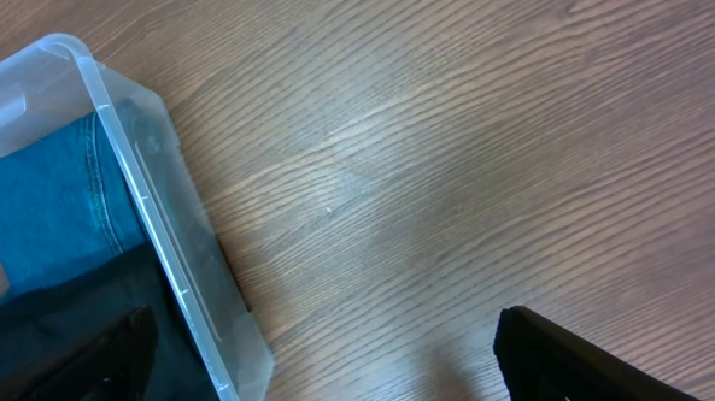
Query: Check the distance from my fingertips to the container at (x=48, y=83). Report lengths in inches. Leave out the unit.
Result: 15.2
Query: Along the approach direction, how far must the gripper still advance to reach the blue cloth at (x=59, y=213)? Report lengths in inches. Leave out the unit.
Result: 10.2
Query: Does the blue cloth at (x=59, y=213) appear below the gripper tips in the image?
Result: no
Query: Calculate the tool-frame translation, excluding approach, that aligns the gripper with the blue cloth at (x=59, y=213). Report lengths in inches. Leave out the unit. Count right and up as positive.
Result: (-10.3, -4.5)
